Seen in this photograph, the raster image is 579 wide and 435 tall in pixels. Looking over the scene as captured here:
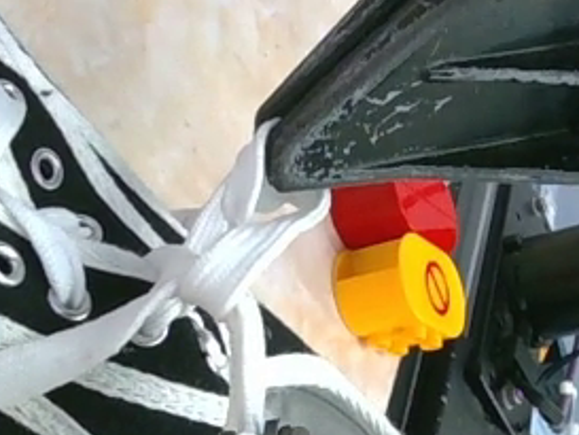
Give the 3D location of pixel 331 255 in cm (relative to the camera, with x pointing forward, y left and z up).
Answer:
(38.4, -1.7, -1.6)

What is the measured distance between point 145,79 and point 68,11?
0.035 m

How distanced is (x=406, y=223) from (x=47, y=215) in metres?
0.219

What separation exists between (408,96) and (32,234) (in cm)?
7.7

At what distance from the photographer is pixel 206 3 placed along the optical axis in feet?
1.150

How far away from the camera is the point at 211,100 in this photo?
0.335 m

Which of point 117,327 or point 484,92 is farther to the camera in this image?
point 484,92

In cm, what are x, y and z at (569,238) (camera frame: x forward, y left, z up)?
(52.1, -15.7, -1.3)

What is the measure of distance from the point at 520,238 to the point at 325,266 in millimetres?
202

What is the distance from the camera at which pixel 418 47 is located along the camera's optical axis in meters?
0.180

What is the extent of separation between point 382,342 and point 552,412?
0.198 m

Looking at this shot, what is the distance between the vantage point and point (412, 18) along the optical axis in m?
0.177

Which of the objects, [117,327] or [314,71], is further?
[314,71]

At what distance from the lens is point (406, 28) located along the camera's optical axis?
0.176m

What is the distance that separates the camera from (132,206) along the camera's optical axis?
206mm

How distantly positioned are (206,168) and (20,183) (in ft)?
0.467

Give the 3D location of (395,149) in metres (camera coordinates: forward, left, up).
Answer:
(0.193, -0.022, 0.014)

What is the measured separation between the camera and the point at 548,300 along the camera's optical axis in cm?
51.6

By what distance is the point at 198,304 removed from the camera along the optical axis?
0.541 ft

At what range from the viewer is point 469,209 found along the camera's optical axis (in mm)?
549
